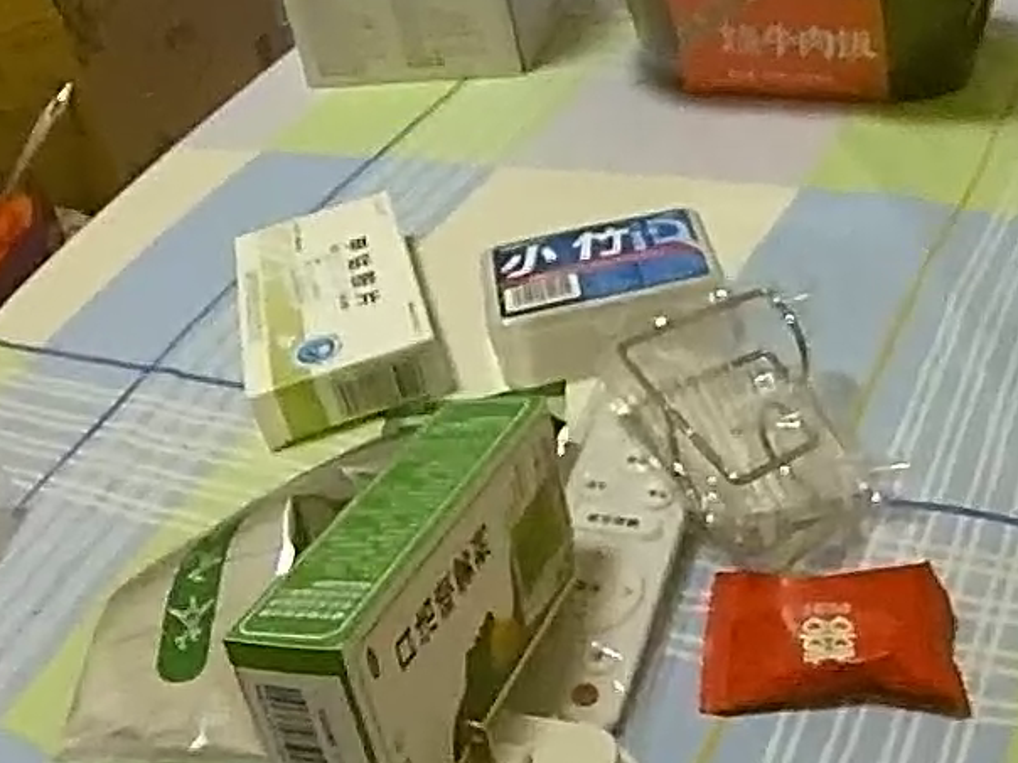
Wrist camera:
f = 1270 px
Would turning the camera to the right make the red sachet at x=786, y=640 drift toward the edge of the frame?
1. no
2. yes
1.
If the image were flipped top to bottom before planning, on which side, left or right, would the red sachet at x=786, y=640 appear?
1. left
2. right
2.
